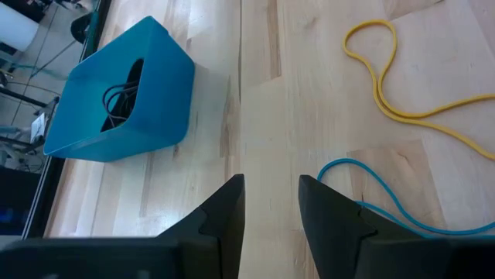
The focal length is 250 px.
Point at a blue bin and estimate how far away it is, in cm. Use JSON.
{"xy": [153, 129], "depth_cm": 23.2}
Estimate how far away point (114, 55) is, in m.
0.306
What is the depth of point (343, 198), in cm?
8.1
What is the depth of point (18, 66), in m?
4.329
